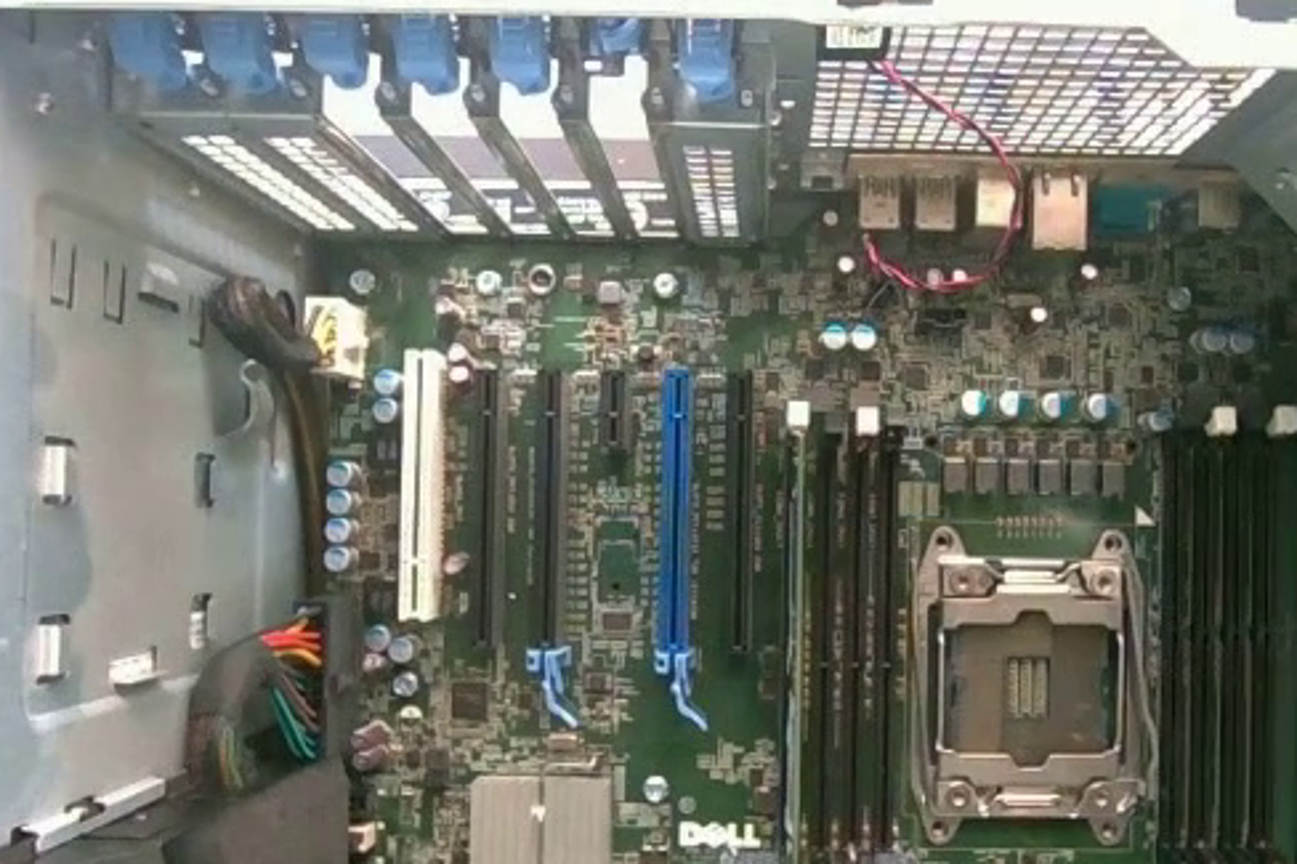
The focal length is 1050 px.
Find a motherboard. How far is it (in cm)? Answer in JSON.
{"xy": [777, 551], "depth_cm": 34.7}
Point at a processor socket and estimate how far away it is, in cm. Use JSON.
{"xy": [1029, 679], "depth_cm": 34.5}
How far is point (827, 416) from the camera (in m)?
0.33
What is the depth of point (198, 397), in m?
0.28
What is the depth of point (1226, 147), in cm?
30.1
